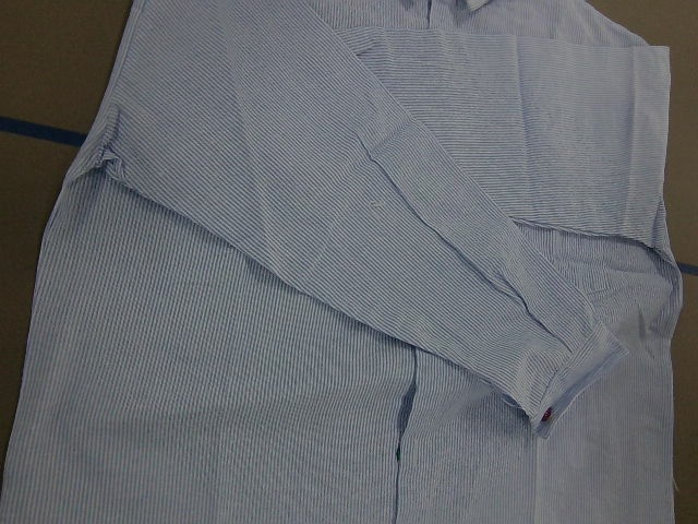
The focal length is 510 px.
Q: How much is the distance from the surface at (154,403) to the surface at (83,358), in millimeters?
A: 54
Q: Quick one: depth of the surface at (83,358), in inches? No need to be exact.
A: 13
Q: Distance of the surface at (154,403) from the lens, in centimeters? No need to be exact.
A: 34
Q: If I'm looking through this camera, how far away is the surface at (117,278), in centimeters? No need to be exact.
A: 34
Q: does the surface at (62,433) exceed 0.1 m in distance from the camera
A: yes
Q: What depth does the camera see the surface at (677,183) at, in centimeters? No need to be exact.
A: 53
